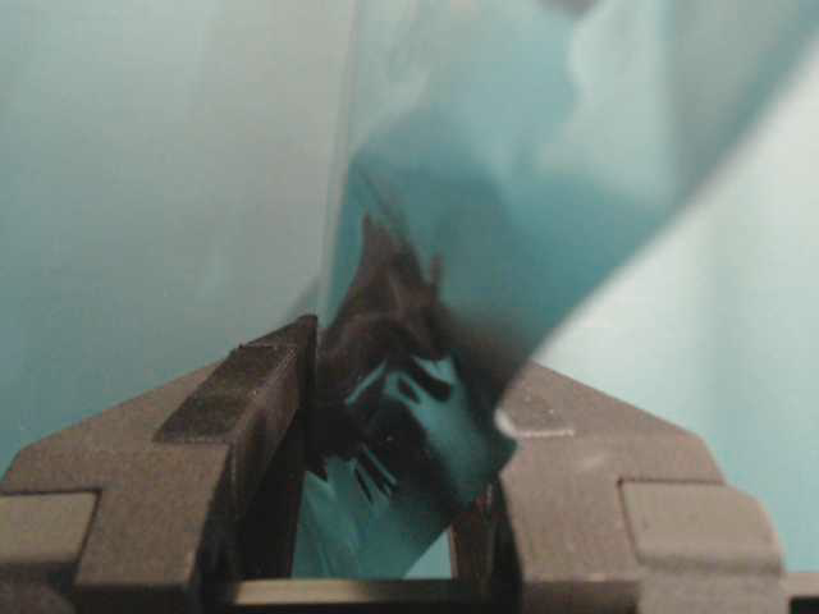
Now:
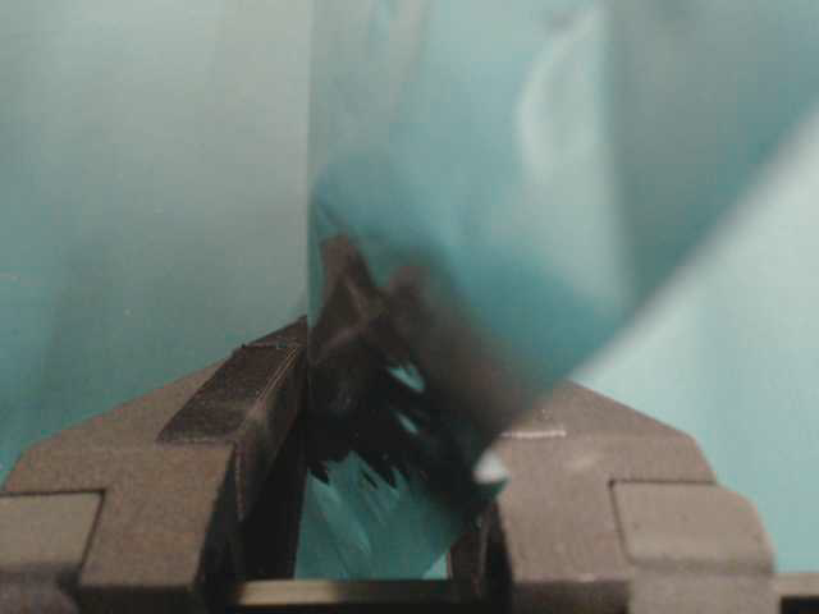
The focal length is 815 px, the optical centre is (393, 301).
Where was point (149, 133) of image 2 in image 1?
[200, 124]
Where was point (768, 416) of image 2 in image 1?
[763, 447]
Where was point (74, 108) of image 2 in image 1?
[130, 92]
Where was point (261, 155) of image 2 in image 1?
[306, 157]
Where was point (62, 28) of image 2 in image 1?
[123, 18]
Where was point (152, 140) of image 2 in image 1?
[203, 131]
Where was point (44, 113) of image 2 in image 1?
[100, 93]
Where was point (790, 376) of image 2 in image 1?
[783, 414]
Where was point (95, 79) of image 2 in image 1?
[152, 69]
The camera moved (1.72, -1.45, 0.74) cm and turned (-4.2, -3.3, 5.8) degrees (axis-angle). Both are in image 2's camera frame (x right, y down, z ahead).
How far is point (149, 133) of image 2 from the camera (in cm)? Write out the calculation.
Same point in image 1: (200, 124)
Lens distortion: small
With the camera's turn undone = (200, 124) rotated by (4.2, 3.3, -5.8) degrees = (226, 81)
Shift in x = 226 - 149 = 77 px
Pixels from centre = 226 - 393 = -167 px
Depth = (focal length * move right - pixels from centre * move ahead) / shift = (815 * 1.72 - (-167) * 0.74) / 77 = (1401.8 - (-123.58)) / 77 = 1525.38 / 77 = 19.8 cm
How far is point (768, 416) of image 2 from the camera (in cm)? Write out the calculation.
Same point in image 1: (763, 447)
Lens distortion: small
With the camera's turn undone = (763, 447) rotated by (4.2, 3.3, -5.8) degrees = (828, 348)
Shift in y = 348 - 416 = -68 px
Pixels from centre = 348 - 301 = 47 px
Depth = (focal length * move down - pixels from centre * move ahead) / shift = (815 * (-1.45) - 47 * 0.74) / (-68) = (-1181.75 - 34.78) / (-68) = -1216.53 / (-68) = 17.9 cm
